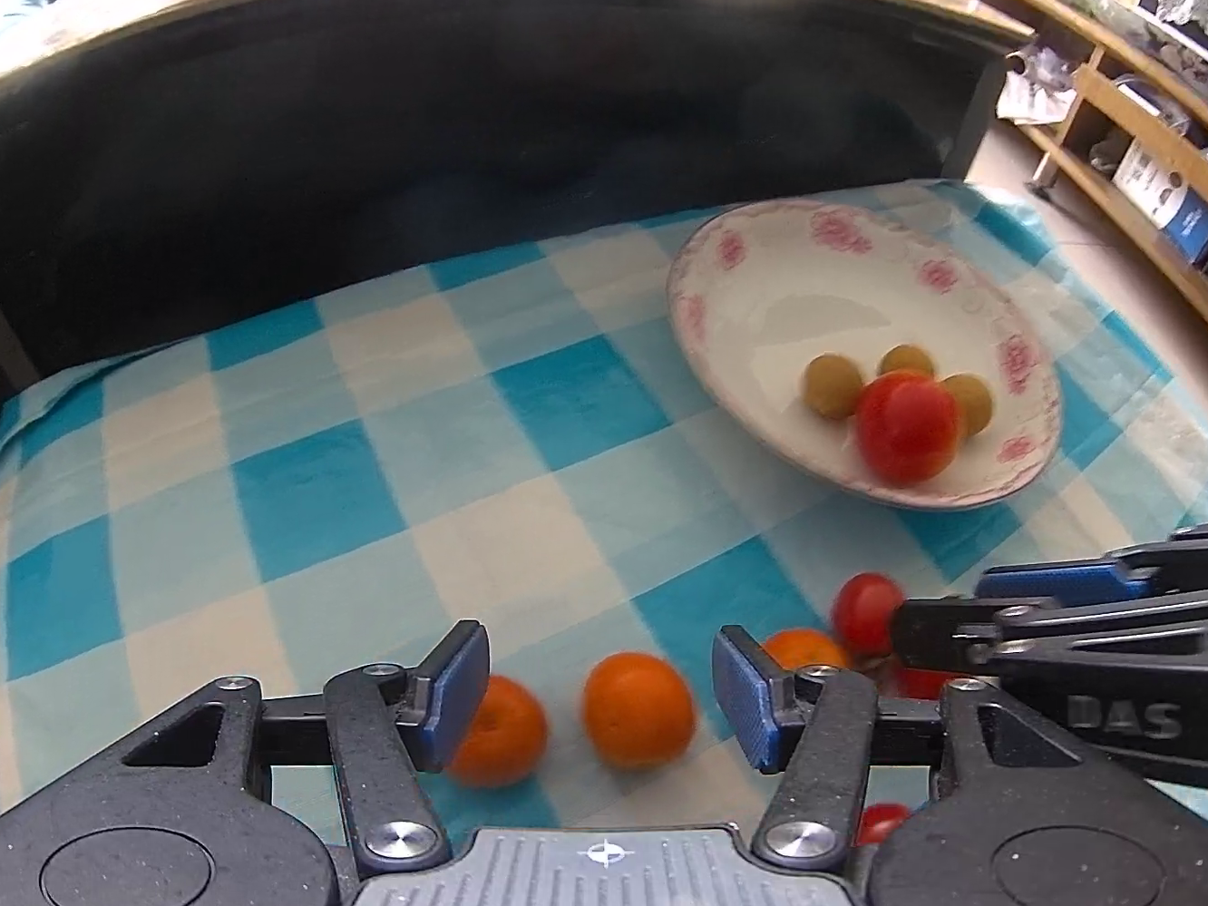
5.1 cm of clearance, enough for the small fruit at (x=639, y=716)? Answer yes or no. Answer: Yes.
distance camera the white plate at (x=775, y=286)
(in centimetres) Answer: 28.7 cm.
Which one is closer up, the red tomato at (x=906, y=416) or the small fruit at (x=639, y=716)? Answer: The small fruit.
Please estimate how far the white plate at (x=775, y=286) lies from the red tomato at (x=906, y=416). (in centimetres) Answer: 10.1 cm.
